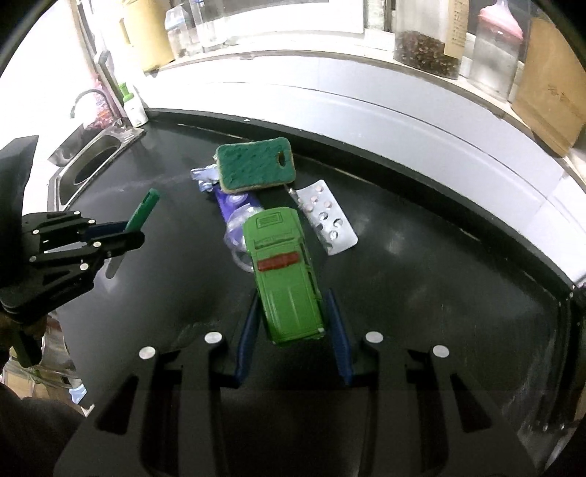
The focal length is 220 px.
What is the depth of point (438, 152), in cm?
21.7
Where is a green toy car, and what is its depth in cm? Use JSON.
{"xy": [273, 234], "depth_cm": 12.1}
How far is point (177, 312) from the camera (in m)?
0.227
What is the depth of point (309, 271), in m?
0.113
